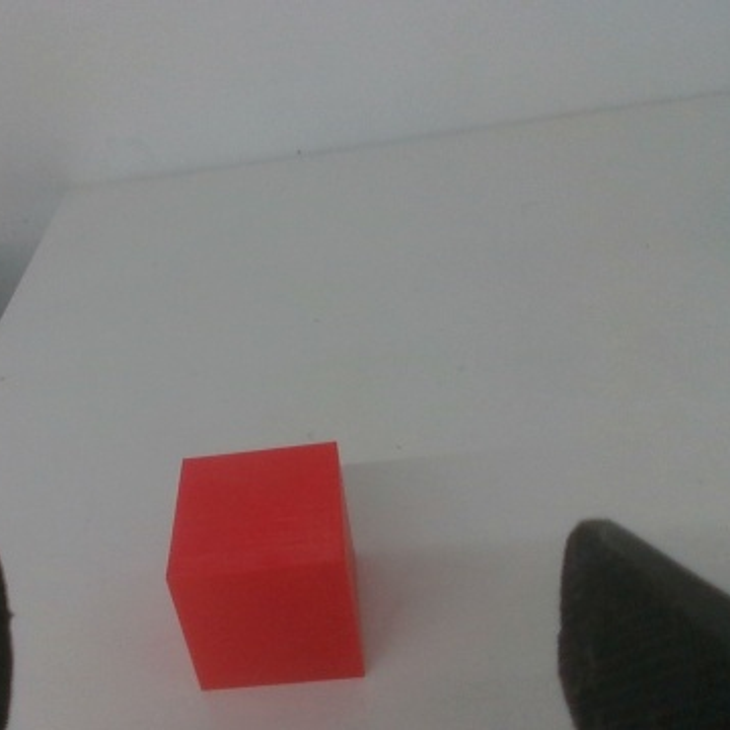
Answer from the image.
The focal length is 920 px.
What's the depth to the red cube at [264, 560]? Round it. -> around 25 cm
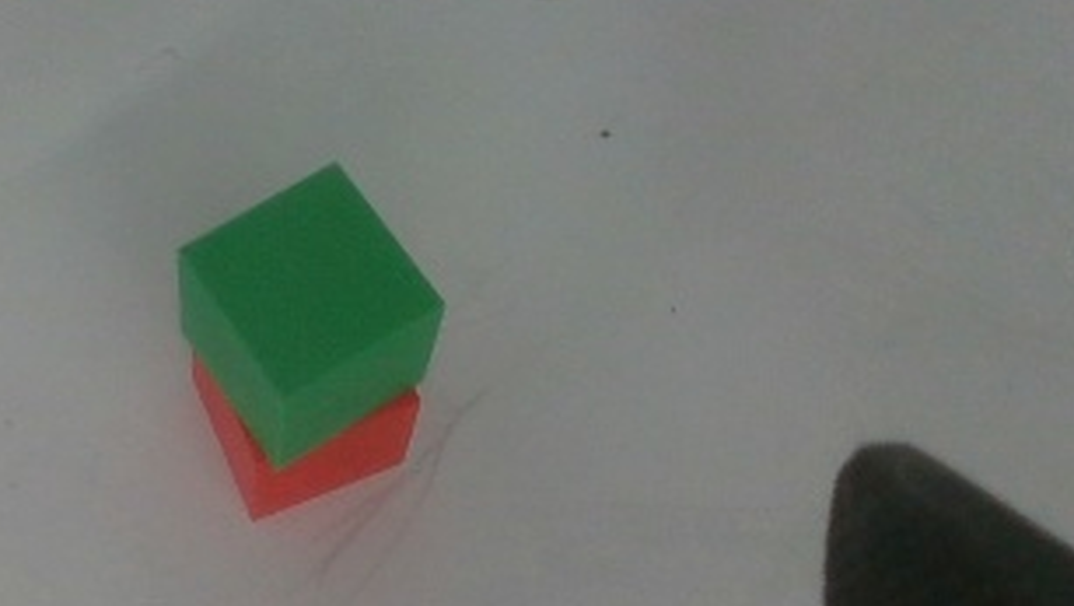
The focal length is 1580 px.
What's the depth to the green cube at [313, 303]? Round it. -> around 41 cm
